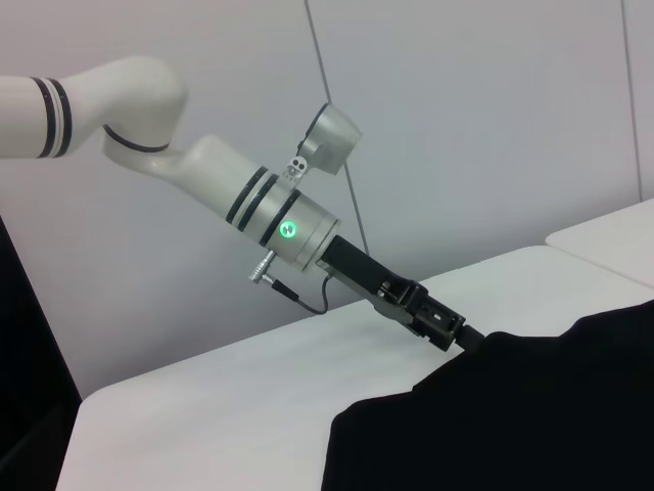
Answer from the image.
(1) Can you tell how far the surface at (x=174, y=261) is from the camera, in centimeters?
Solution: I'd say 76 cm.
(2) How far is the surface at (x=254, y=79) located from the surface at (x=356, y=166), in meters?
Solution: Straight line: 0.16 m.
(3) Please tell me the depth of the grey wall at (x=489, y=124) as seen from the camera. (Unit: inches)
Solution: It's roughly 31 in from the lens.
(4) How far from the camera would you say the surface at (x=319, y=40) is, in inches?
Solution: About 28 in.
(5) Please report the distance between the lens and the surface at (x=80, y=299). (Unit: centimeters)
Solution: Maybe 75 cm.
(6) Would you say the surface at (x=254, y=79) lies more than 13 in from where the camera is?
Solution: yes
